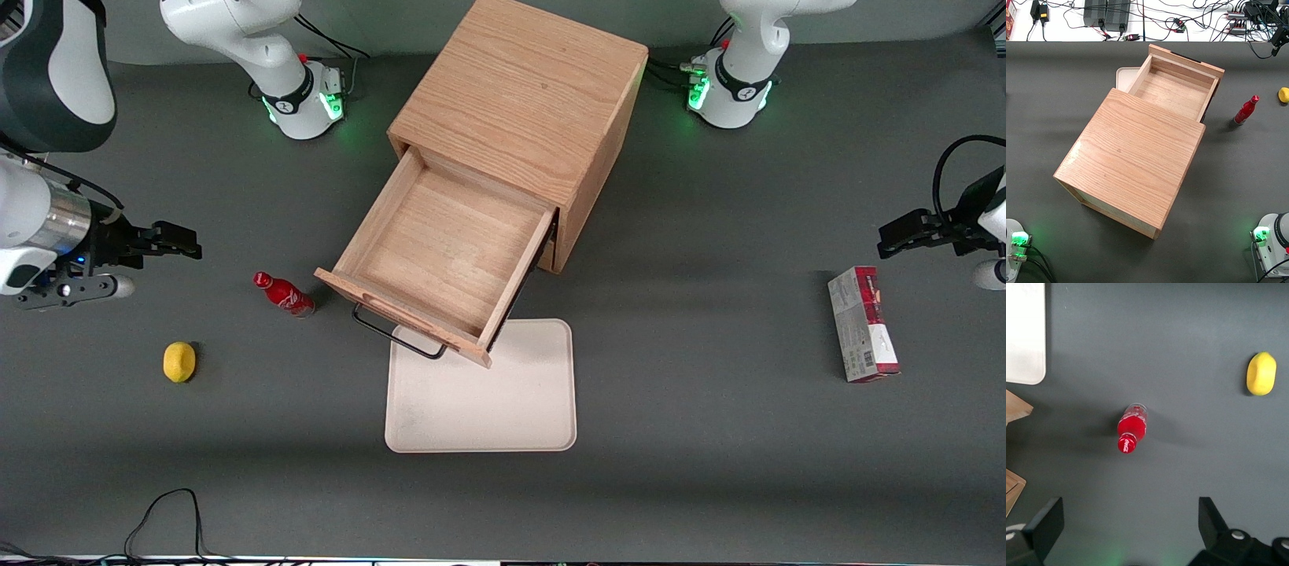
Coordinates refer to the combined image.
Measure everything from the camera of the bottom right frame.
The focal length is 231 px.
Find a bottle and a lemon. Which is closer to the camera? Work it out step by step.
Bottle: at (1131, 428), depth ≈ 38.9 cm
Lemon: at (1261, 374), depth ≈ 44.6 cm
Depths: 38.9 < 44.6
Answer: bottle
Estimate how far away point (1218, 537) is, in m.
0.10
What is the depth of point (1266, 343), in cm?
47.5
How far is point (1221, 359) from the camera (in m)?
0.49
